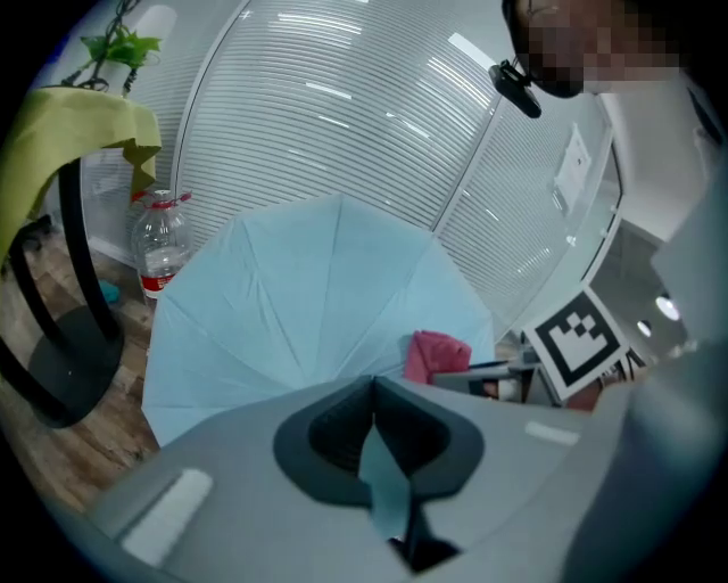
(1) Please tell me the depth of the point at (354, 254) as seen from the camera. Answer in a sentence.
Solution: In this image, the depth of the point at (354, 254) is roughly 0.260 meters.
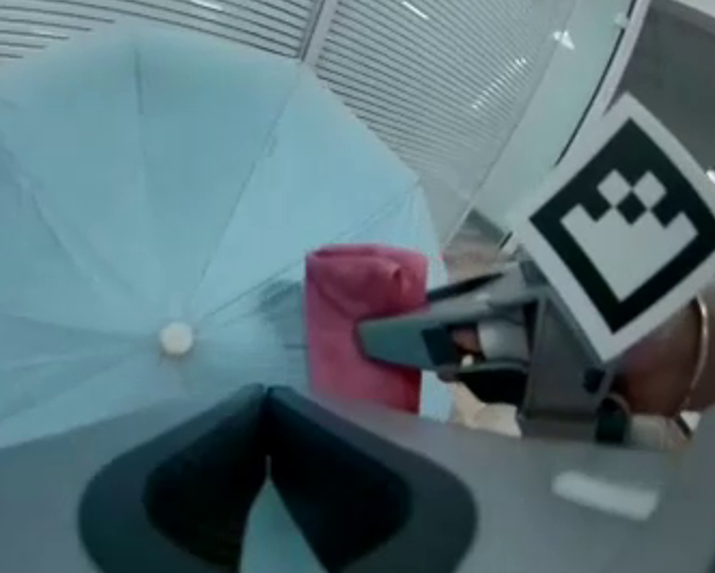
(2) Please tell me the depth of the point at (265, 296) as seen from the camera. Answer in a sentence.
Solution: In this image, the depth of the point at (265, 296) is roughly 0.241 meters.
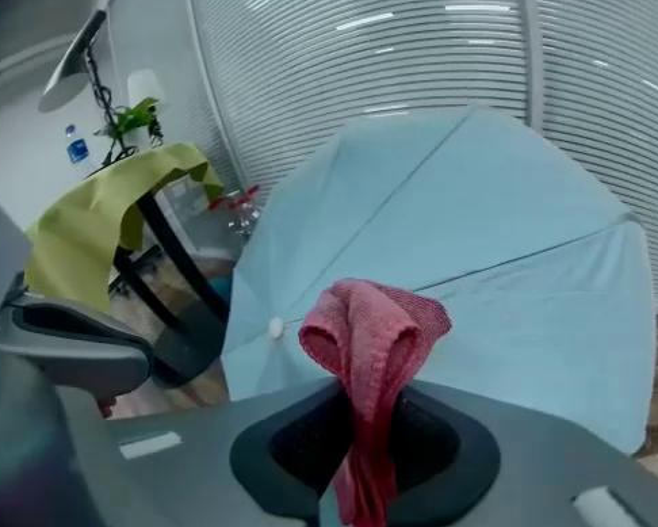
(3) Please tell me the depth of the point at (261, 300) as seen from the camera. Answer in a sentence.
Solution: In this image, the depth of the point at (261, 300) is roughly 0.269 meters.
